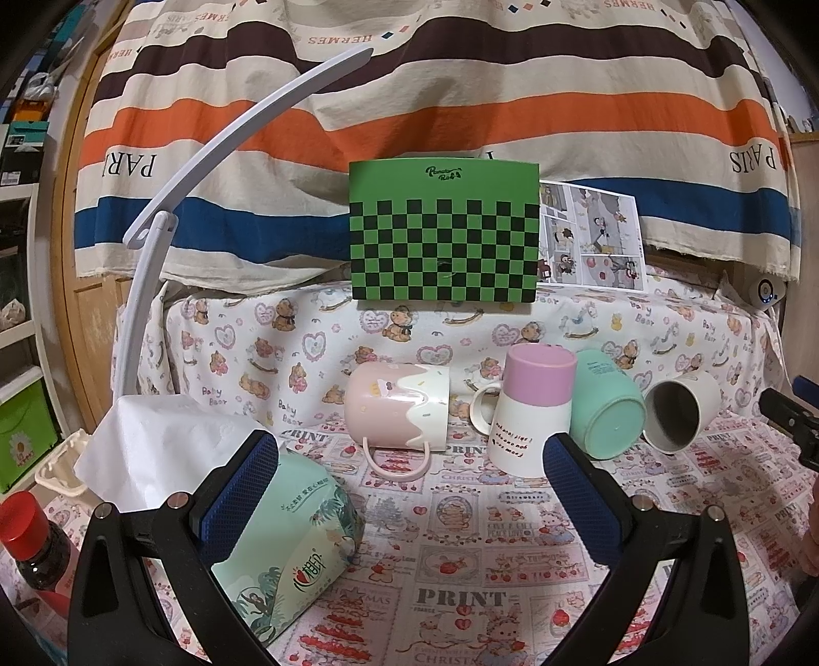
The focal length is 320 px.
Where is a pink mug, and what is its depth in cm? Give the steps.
Position in the image: (396, 406)
Edges: (345, 419), (447, 424)
Span in pixels = sqrt((447 - 345)**2 + (424 - 419)**2) = 102 px
Real span ~ 9.0 cm
Distance = focal length * real span / span in pixels = 320 * 9.0 / 102 = 28.2 cm
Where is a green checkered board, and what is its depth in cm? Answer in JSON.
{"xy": [428, 248], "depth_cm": 27.1}
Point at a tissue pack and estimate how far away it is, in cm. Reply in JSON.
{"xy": [302, 533], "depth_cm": 15.3}
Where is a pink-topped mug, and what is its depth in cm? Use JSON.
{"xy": [533, 410], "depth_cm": 23.8}
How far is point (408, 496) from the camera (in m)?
0.235
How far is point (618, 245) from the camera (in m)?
0.370
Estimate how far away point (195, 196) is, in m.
0.282
